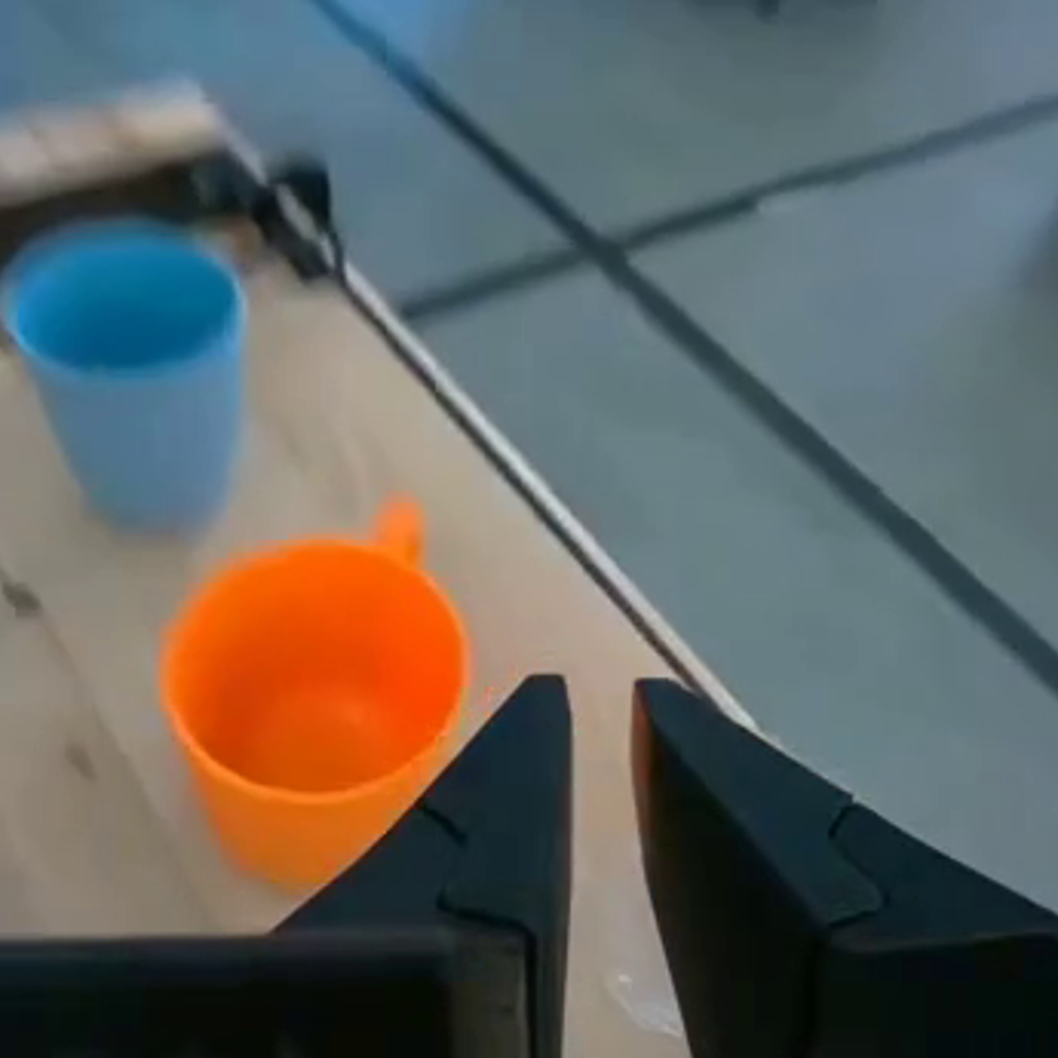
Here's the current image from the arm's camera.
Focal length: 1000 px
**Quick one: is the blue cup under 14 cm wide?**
Yes.

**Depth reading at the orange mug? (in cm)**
34.6 cm.

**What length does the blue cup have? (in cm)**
11.5 cm.

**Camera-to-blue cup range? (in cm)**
37.2 cm.

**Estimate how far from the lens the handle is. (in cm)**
33.5 cm.

